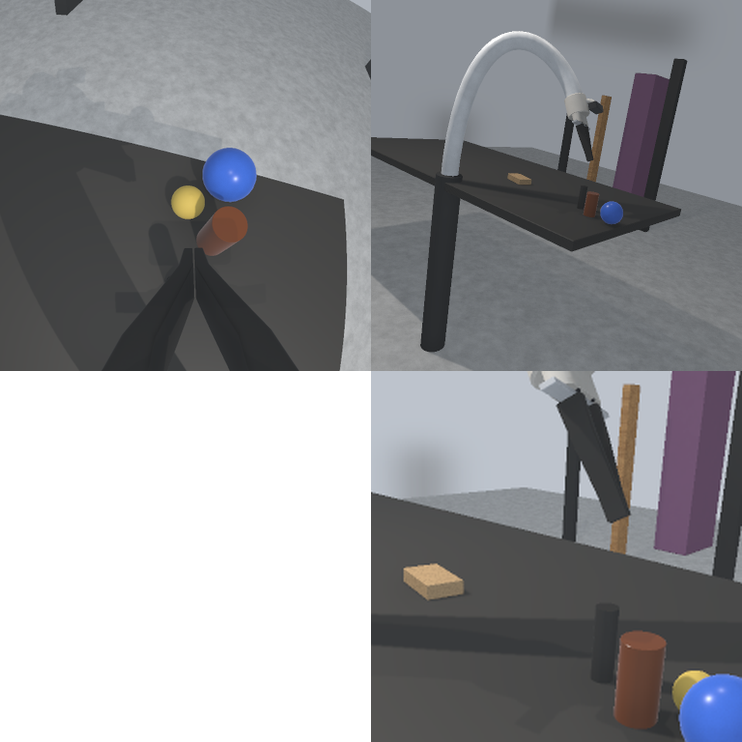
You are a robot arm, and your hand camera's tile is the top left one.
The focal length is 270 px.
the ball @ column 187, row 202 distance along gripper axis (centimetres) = 14.8
